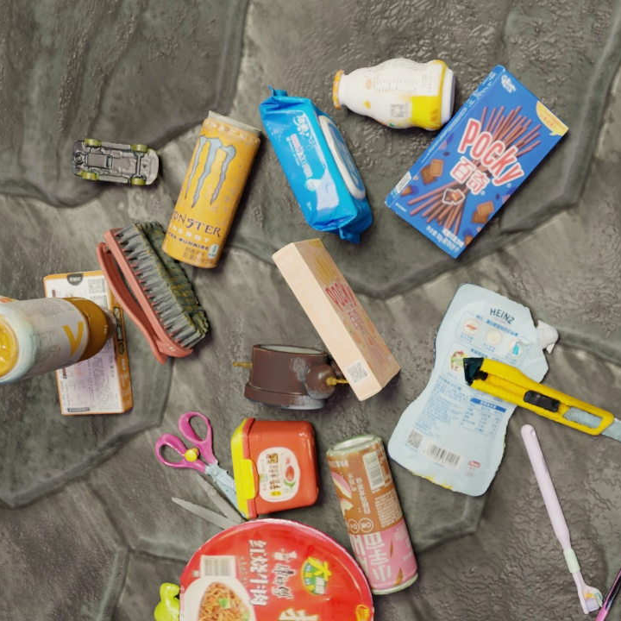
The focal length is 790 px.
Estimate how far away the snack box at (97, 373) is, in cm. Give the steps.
Opposite edges: (79, 272), (99, 414)
Physical size parallel to the image plane ≈ 15.4 cm
Size in the image = sqrt((99 - 79)^2 + (414 - 272)^2) = 143 px
Depth = focal length * physical size / size in the image = 790 * 15.4 / 143 = 85.1 cm
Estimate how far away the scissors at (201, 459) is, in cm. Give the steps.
Opposite edges: (154, 444), (236, 493)
Physical size parallel to the image plane ≈ 10.1 cm
Size in the image = sqrt((236 - 154)^2 + (493 - 444)^2) = 96 px
Depth = focal length * physical size / size in the image = 790 * 10.1 / 96 = 83.1 cm
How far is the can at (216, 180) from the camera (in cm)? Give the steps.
Opposite edges: (235, 120), (185, 264)
Physical size parallel to the image plane ≈ 15.0 cm
Size in the image = sqrt((235 - 185)^2 + (264 - 120)^2) = 152 px
Depth = focal length * physical size / size in the image = 790 * 15.0 / 152 = 78.0 cm
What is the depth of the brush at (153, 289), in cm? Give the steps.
Opposite edges: (121, 227), (187, 355)
Physical size parallel to the image plane ≈ 14.8 cm
Size in the image = sqrt((187 - 121)^2 + (355 - 227)^2) = 144 px
Depth = focal length * physical size / size in the image = 790 * 14.8 / 144 = 81.2 cm
